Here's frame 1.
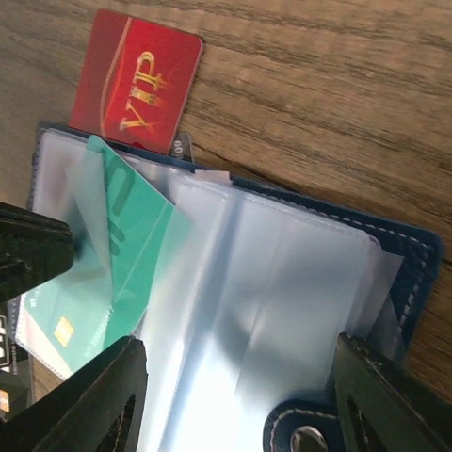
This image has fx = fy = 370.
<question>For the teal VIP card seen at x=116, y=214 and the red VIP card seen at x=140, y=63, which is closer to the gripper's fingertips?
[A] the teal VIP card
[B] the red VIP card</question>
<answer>A</answer>
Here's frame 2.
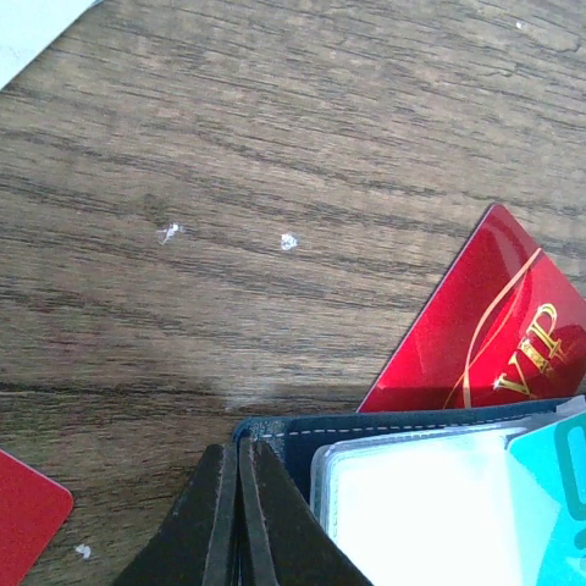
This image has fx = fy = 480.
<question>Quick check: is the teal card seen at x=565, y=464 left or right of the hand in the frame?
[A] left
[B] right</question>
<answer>B</answer>
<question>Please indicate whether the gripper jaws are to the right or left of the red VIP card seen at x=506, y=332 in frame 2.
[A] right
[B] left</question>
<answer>B</answer>
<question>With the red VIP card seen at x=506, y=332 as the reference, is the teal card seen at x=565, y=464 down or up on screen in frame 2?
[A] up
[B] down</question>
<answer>B</answer>
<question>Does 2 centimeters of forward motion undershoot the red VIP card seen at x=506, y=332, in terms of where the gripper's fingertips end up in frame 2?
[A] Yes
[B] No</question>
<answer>A</answer>
